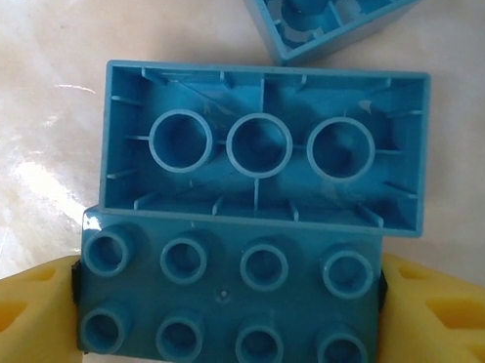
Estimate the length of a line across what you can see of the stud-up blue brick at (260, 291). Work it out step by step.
True span ≈ 6.2 cm
Edge pixels: (81, 281), (377, 298)
Span in pixels = √((377 − 81)² + (298 − 281)²) = 296 px
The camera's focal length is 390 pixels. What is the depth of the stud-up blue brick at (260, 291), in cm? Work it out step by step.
Depth = focal length × true span ÷ span in pixels = 390 × 6.2 ÷ 296 = 8.2 cm
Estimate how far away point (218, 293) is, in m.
0.078
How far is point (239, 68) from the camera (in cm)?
7.7
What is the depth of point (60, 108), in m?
0.104
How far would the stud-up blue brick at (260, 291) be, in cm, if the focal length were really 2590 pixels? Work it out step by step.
Depth = focal length × true span ÷ span in pixels = 2590 × 6.2 ÷ 296 = 54.2 cm
